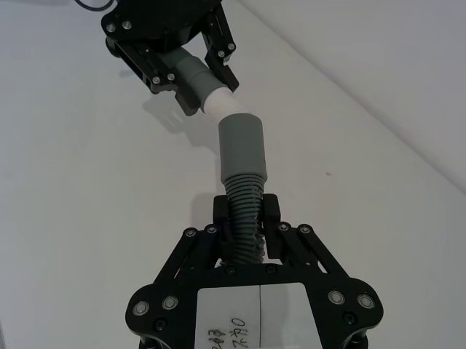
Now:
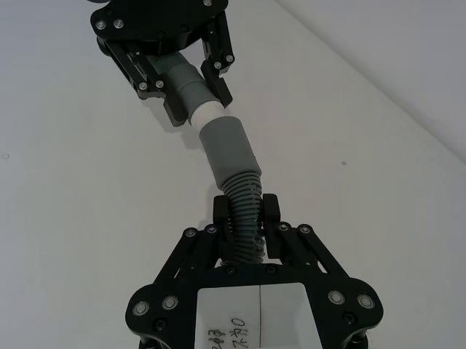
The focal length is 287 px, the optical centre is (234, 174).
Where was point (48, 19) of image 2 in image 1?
[45, 37]
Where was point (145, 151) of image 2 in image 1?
[145, 166]
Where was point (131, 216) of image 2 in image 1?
[134, 228]
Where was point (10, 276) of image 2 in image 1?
[19, 289]
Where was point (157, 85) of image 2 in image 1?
moved
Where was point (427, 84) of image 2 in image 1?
[404, 100]
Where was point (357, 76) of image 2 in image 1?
[340, 93]
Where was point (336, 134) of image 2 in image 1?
[323, 147]
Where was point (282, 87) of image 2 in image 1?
[271, 103]
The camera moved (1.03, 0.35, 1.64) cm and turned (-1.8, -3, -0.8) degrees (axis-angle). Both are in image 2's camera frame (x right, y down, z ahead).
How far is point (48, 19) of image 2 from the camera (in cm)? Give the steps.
Same point in image 1: (45, 37)
Lens distortion: small
With the camera's turn undone = (45, 37) rotated by (1.8, 3, 0.8) degrees = (65, 28)
Parallax in x = 65 - 48 = 17 px
Pixels from centre = 65 - 234 = -169 px
Depth = (focal length * move right - pixels from centre * move ahead) / parallax = (287 * 1.03 - (-169) * 1.64) / 17 = (295.61 - (-277.16)) / 17 = 572.77 / 17 = 33.7 cm
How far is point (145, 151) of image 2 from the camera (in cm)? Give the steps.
Same point in image 1: (145, 166)
Lens distortion: small
With the camera's turn undone = (145, 166) rotated by (1.8, 3, 0.8) degrees = (161, 156)
Parallax in x = 161 - 145 = 16 px
Pixels from centre = 161 - 234 = -73 px
Depth = (focal length * move right - pixels from centre * move ahead) / parallax = (287 * 1.03 - (-73) * 1.64) / 16 = (295.61 - (-119.72)) / 16 = 415.33 / 16 = 26.0 cm
